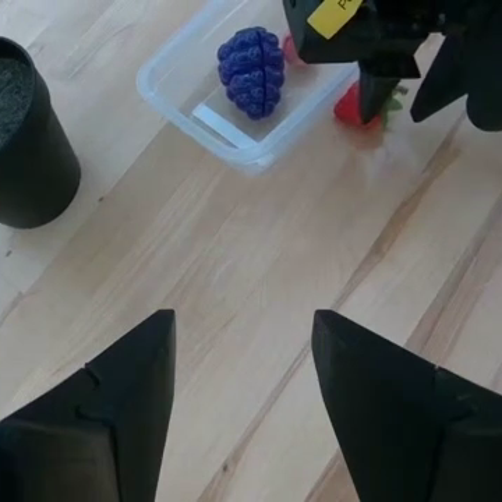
[request] The dark purple bumpy toy fruit at x=250, y=55: how wide (inches)? Answer in JSON.
[reply] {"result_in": 1.8}
